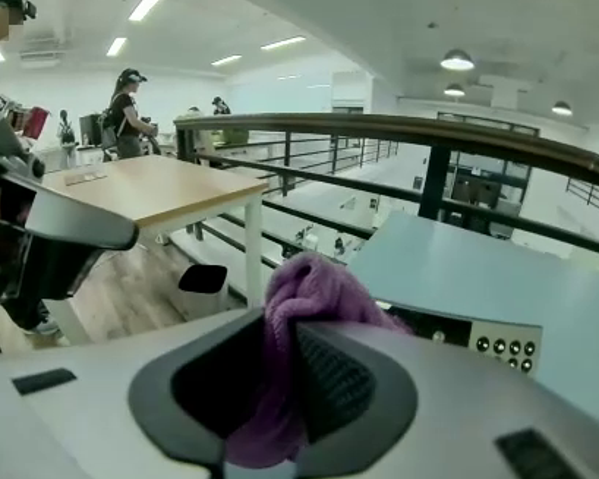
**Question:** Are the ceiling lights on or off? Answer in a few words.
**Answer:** They are switched on.

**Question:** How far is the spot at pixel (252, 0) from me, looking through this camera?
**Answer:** 1.29 metres.

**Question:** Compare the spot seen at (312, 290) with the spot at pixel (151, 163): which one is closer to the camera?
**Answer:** The spot seen at (312, 290).

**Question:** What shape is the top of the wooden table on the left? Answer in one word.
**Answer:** Rectangular

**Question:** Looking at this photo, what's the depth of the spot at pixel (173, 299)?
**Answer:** 1.24 metres.

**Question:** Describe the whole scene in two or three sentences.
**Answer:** A gripper holds a purple cloth in a bright, white-walled indoor space. A wooden table stands to the left, with people in dark clothing behind it, and a dark railing overlooks a lower level. Lights hang from the ceiling, and a pale blue surface is on the right.

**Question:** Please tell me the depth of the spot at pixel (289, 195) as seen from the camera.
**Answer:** 2.80 metres.

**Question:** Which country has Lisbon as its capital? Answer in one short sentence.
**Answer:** Lisbon is the capital of Portugal.

